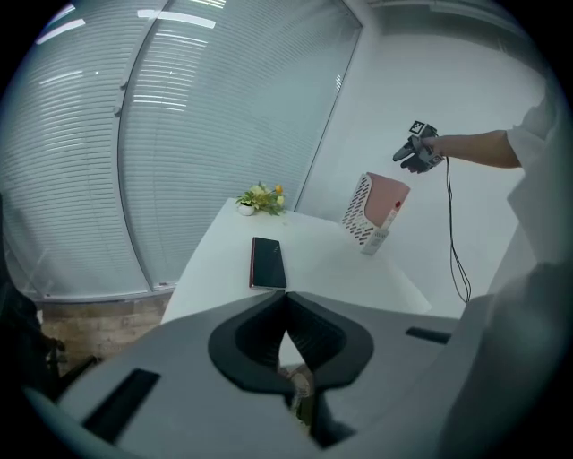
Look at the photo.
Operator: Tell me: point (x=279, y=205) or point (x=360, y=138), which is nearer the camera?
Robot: Point (x=279, y=205)
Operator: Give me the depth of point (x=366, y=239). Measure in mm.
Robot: ~544 millimetres
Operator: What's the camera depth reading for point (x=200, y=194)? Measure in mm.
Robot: ~615 millimetres
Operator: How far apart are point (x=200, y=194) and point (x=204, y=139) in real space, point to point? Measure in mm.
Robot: ~272 millimetres
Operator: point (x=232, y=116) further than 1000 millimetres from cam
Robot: No
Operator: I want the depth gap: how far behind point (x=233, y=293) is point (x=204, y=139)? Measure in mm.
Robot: ~272 millimetres
